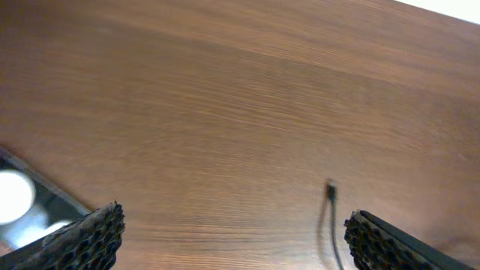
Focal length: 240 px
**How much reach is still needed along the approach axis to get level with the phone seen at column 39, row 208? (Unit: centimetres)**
approximately 13.5 cm

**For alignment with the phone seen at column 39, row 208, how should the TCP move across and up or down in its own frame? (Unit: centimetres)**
left by 22.4 cm and down by 12.0 cm

